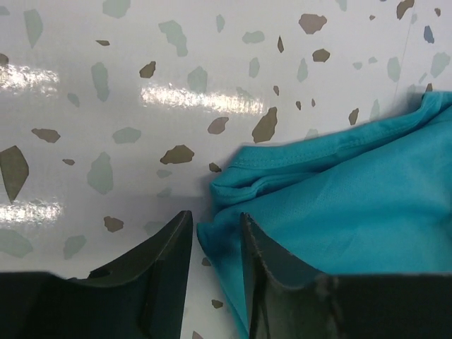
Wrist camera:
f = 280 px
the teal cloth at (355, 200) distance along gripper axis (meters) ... 0.023
